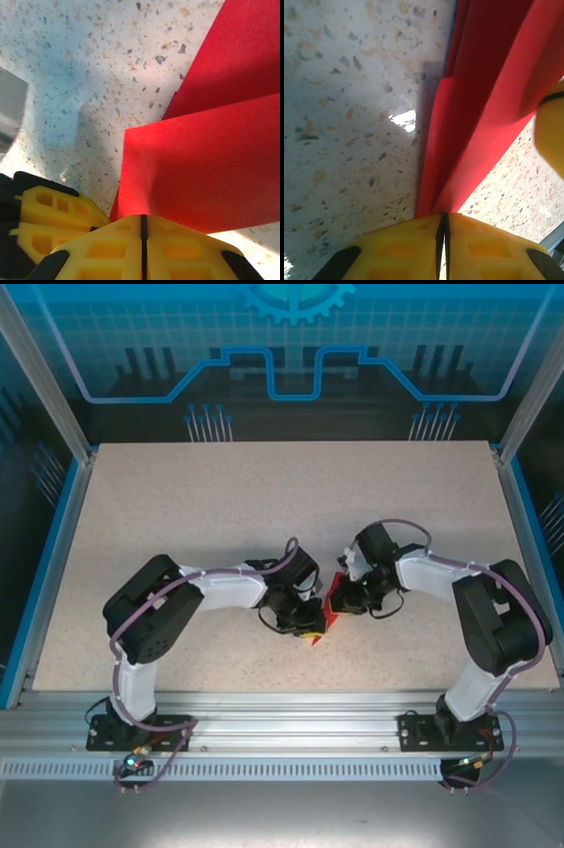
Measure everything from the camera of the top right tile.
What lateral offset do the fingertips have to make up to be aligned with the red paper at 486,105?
Estimate: 0.4 inches right.
